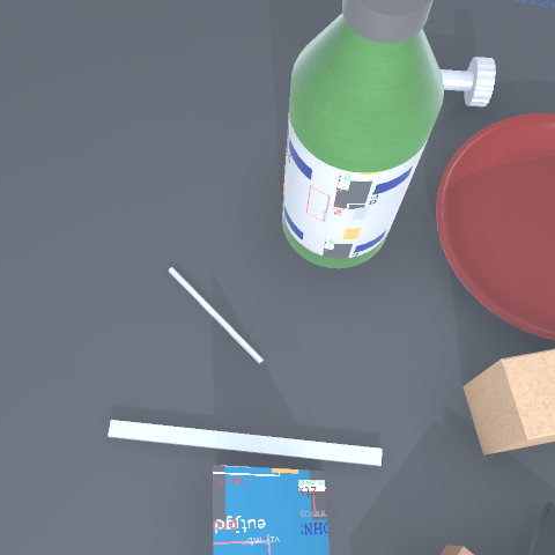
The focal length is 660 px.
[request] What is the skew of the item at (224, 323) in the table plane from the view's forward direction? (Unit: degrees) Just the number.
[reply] 48
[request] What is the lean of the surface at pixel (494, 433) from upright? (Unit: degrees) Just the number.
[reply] 0
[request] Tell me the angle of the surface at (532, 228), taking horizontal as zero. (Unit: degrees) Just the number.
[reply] 0
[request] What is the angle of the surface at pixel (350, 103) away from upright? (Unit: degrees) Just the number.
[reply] 27
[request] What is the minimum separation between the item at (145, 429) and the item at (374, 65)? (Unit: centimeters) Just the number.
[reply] 9.7
